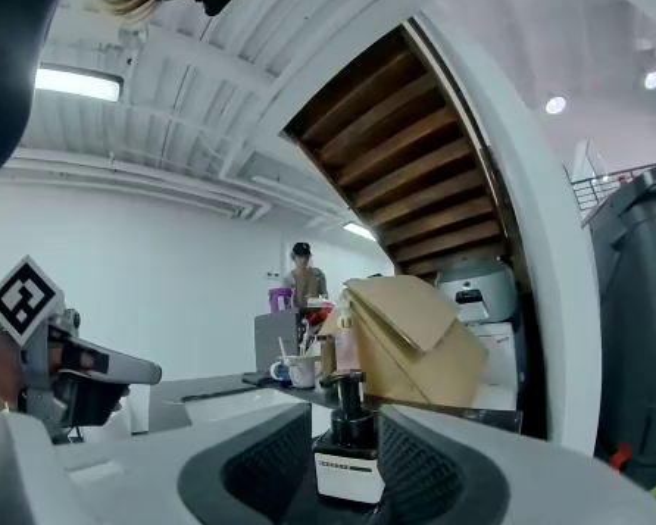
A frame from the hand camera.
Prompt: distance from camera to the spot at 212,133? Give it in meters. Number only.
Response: 1.80

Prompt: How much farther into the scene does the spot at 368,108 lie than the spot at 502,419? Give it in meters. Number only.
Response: 1.37

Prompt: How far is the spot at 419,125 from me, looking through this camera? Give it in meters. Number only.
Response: 1.52

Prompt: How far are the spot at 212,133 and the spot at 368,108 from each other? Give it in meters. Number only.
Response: 1.33

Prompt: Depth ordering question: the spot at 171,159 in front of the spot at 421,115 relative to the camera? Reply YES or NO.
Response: NO

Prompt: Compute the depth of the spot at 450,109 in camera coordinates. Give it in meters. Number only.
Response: 1.31

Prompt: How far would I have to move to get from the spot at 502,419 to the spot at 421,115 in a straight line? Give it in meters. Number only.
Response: 1.91

